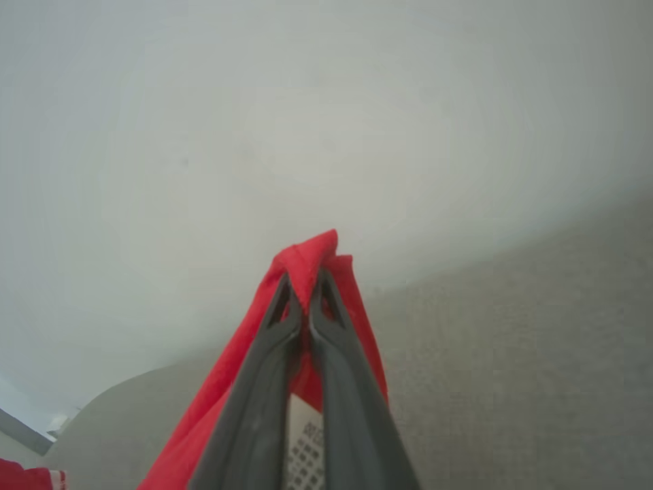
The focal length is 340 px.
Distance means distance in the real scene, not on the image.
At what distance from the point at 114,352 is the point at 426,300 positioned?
72.0 cm

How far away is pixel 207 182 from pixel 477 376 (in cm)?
43.2

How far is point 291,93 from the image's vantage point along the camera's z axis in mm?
426

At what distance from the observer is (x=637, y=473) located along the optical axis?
0.165 m

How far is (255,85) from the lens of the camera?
42.5 cm

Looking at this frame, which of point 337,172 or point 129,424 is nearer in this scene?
point 129,424

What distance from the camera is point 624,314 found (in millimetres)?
238

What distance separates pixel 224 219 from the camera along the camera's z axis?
53.0cm

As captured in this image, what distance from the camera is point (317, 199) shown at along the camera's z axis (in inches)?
19.60

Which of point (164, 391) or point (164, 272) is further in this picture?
point (164, 272)

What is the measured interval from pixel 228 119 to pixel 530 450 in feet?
1.523

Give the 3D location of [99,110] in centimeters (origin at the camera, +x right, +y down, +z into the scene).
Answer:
(-32.6, -19.4, 46.3)

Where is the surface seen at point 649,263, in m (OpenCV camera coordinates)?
(0.261, 0.015, 0.267)

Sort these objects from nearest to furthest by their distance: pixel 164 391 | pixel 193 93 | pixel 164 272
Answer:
pixel 164 391 < pixel 193 93 < pixel 164 272

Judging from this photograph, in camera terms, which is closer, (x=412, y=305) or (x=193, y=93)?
(x=412, y=305)

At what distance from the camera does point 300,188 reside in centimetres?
49.2

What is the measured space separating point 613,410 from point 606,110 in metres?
0.371

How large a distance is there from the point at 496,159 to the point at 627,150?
159 mm

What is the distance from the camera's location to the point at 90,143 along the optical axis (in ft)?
1.607

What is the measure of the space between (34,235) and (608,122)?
3.005 feet

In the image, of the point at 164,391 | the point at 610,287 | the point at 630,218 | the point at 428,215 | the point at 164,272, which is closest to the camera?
the point at 610,287

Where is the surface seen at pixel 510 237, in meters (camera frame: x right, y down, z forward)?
(0.270, -0.011, 0.495)

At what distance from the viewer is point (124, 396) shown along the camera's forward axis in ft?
1.326
